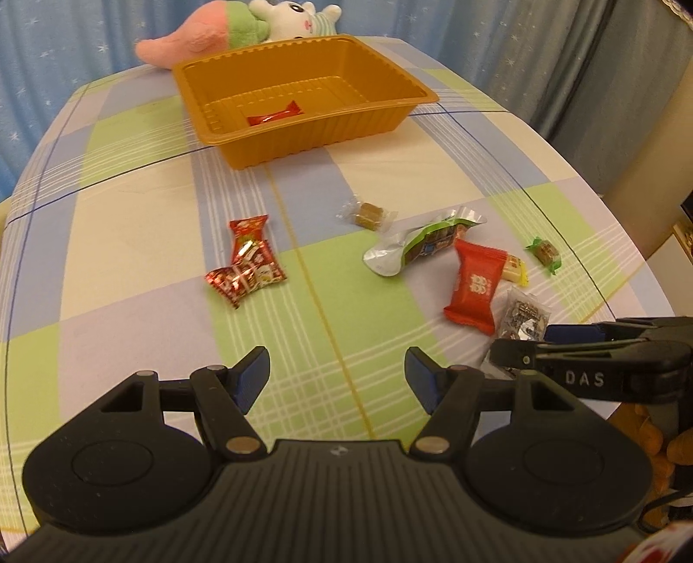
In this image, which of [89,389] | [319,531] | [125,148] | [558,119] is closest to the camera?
[319,531]

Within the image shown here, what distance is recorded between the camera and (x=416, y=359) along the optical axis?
12.1 cm

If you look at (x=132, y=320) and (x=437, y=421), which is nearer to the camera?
(x=437, y=421)

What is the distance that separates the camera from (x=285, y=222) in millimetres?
280

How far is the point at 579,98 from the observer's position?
0.900 m

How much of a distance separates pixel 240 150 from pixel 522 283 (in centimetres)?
29.1

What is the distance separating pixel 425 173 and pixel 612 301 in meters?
0.268

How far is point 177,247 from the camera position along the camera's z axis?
25.5cm

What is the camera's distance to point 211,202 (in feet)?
0.939

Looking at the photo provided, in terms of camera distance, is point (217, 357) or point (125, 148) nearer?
point (217, 357)

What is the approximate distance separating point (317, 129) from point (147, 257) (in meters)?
0.204

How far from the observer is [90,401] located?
0.566 feet

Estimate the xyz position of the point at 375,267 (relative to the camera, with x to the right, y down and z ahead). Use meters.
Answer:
(0.029, -0.006, 0.260)

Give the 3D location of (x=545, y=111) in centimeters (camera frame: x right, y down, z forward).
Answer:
(90.7, -72.3, 108.0)

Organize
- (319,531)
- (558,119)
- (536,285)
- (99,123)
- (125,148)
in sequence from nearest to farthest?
(319,531) < (536,285) < (125,148) < (99,123) < (558,119)

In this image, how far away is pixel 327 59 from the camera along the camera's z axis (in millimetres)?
413

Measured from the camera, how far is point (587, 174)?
1.043m

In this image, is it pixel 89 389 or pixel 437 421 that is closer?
pixel 437 421

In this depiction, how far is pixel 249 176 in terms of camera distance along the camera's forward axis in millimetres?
311

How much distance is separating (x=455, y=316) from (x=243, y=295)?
16.1 cm

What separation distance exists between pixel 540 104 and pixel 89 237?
1.553 m

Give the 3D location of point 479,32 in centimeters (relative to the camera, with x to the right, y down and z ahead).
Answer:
(42.8, -73.8, 71.1)

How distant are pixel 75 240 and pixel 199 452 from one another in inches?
12.32
